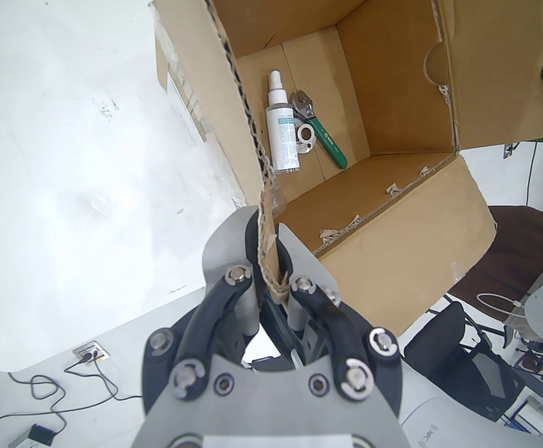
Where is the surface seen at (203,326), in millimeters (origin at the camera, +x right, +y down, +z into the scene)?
(-22, 33, 71)

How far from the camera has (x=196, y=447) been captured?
47 millimetres

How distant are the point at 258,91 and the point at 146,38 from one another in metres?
0.163

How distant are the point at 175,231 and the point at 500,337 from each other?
2.115 metres

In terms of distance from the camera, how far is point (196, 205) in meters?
0.373

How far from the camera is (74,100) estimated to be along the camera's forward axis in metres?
0.277

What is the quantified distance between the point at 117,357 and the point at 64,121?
46.82 inches

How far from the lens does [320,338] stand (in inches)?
2.96

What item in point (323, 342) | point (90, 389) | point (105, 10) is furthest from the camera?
point (90, 389)

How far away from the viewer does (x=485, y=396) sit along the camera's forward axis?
1.184 metres

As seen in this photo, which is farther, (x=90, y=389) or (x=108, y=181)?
(x=90, y=389)

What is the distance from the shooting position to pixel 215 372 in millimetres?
60

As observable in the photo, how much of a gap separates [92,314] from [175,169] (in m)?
0.285

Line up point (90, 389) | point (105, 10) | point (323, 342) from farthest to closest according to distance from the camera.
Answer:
1. point (90, 389)
2. point (105, 10)
3. point (323, 342)

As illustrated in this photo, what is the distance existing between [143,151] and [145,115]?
50 mm

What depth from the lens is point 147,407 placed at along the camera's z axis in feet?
0.186

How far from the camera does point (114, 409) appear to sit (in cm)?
109.6

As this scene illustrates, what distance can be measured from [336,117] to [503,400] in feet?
6.319

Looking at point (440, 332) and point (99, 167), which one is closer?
point (99, 167)

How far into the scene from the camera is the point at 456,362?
4.352 ft

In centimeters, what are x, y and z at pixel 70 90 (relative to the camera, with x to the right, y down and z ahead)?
(-26.0, -17.3, 27.2)

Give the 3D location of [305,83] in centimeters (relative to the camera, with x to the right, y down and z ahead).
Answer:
(5.1, -20.9, 33.1)

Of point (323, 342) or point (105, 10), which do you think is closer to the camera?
point (323, 342)
